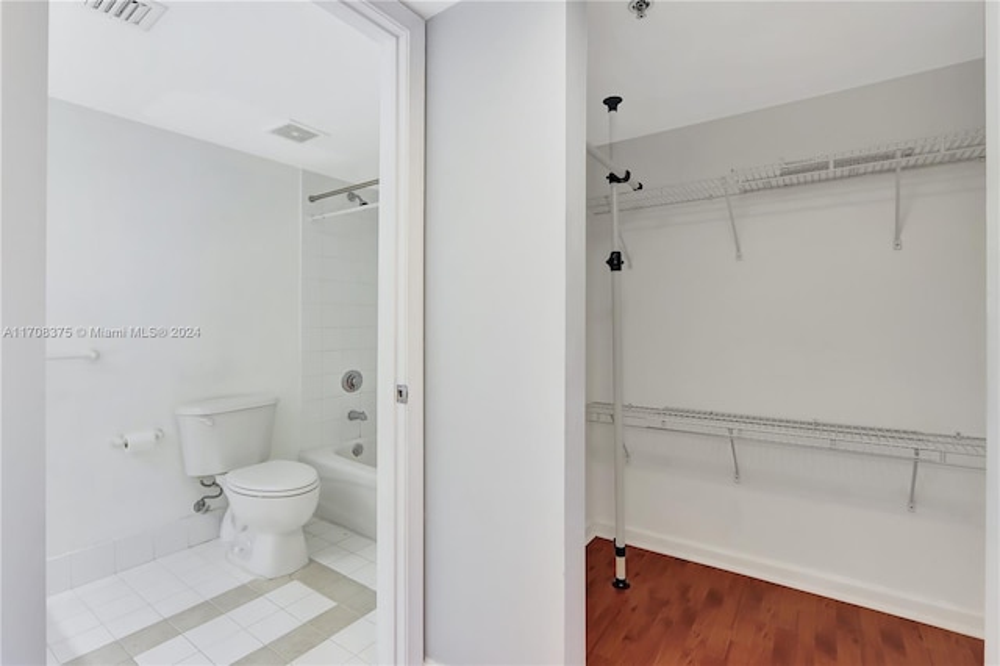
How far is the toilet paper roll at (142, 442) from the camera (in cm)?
215.4
